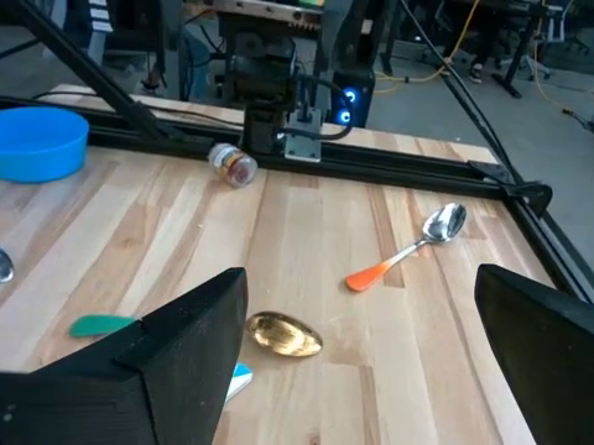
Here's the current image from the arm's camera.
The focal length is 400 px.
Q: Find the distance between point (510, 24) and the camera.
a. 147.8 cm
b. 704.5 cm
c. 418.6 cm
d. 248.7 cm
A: c
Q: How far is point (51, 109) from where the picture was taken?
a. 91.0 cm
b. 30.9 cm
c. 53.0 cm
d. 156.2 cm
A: c
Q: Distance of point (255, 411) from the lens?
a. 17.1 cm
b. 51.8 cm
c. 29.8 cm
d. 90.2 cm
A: c
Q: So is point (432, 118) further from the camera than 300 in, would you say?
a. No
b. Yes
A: a
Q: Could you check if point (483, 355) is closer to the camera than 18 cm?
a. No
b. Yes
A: a
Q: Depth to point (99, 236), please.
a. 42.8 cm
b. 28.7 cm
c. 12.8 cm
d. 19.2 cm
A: a
